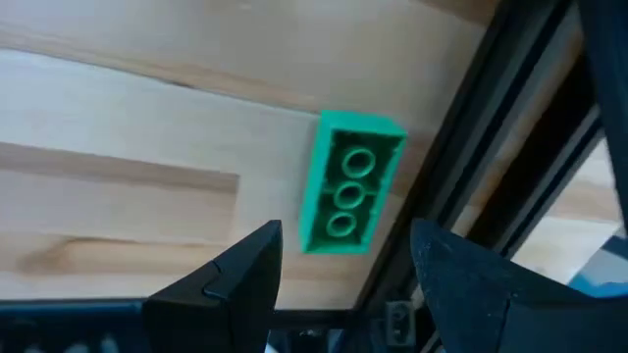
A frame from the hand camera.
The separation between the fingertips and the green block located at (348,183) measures 1.1 in.
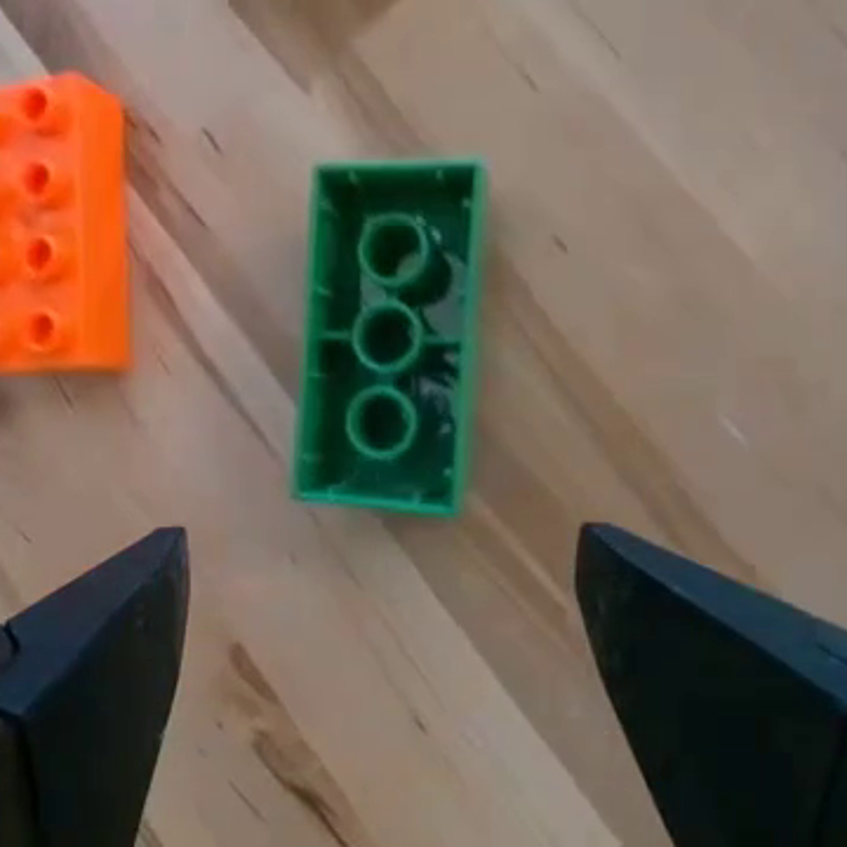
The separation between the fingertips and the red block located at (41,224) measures 4.4 in.
